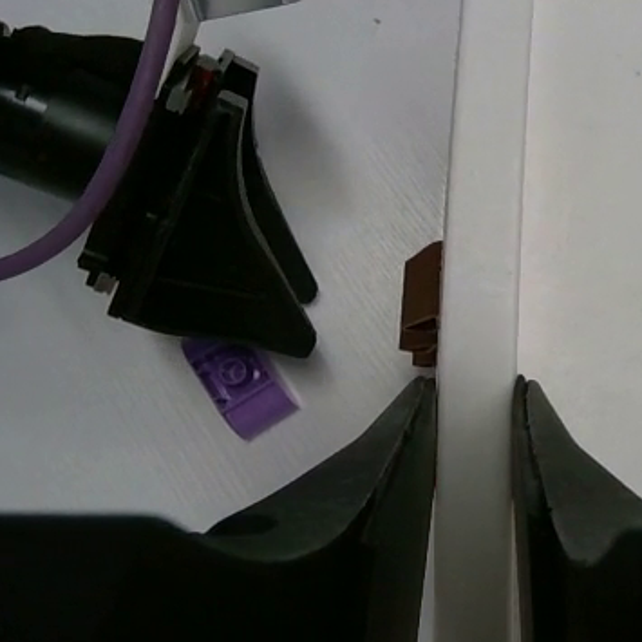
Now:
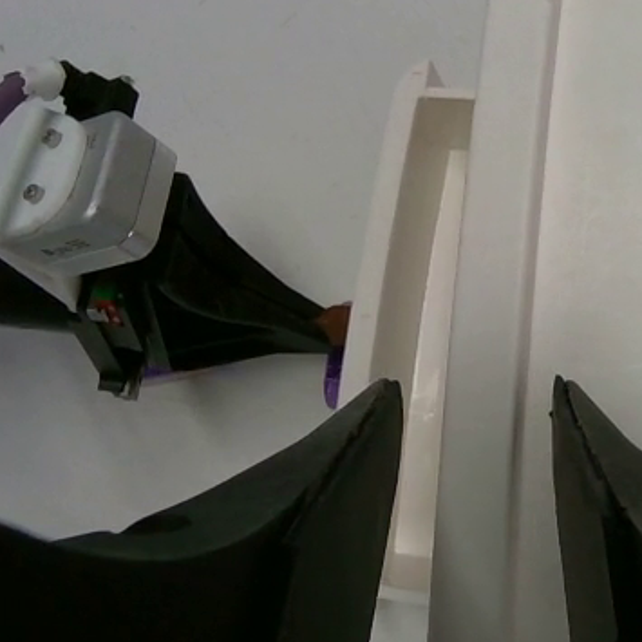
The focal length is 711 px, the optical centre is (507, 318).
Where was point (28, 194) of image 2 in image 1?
moved
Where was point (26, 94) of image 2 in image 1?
moved
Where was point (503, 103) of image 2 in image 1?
moved
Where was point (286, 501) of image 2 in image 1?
on the gripper
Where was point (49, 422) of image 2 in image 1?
out of view
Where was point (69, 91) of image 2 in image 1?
moved
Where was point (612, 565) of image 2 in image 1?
on the gripper
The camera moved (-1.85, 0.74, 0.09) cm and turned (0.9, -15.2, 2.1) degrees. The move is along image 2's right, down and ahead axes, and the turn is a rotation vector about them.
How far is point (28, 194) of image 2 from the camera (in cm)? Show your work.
Match in image 1: it moved, so can't triangulate
Depth by eye ≈ 21.0 cm
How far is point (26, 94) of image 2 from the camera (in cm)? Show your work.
Match in image 1: it moved, so can't triangulate
Depth by eye ≈ 21.2 cm
